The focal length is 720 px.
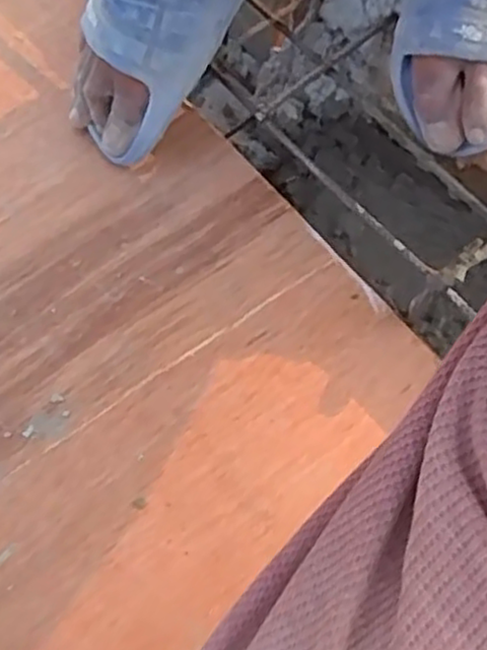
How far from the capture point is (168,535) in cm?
40.8

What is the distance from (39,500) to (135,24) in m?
0.297

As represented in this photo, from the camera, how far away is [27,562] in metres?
0.404

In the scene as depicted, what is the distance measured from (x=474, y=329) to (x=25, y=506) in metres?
0.313

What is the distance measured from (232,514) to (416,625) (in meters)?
0.245

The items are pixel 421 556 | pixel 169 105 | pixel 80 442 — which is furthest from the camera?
pixel 169 105

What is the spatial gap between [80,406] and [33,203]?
158 mm

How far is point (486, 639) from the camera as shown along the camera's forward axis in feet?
0.556

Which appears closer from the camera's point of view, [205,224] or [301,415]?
[301,415]

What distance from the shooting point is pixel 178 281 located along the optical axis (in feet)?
1.583

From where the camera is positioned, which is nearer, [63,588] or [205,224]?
[63,588]

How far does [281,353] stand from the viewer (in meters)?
0.455

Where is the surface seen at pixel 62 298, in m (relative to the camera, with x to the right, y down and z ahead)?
(-0.119, -0.017, 0.477)

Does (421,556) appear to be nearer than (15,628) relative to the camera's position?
Yes

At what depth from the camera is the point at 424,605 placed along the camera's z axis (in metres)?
0.175

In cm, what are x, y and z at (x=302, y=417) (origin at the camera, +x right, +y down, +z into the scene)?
(3.6, 5.7, 43.8)

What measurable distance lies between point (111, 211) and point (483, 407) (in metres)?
0.374

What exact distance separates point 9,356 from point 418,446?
335mm

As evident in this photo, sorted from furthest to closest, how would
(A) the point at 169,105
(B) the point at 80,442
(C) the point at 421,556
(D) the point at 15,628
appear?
(A) the point at 169,105 → (B) the point at 80,442 → (D) the point at 15,628 → (C) the point at 421,556

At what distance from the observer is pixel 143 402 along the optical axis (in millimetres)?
444

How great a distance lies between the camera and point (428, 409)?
19.2cm

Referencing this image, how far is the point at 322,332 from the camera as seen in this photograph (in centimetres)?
46.4

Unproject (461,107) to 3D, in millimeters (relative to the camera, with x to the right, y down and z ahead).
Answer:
(133, -132, 448)
